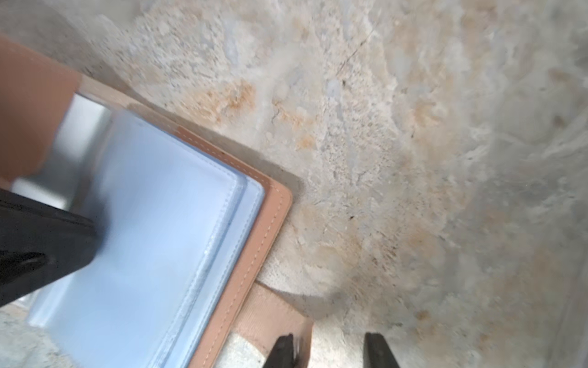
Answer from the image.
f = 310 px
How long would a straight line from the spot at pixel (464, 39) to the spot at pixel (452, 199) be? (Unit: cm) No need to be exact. approximately 6 cm
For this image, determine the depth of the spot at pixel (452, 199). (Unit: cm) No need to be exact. approximately 12 cm
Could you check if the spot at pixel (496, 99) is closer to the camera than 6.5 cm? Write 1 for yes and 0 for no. 0
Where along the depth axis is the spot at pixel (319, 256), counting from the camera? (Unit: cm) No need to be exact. approximately 13 cm
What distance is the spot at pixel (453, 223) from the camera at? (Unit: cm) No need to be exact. approximately 12 cm
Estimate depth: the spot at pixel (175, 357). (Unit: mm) approximately 136 mm
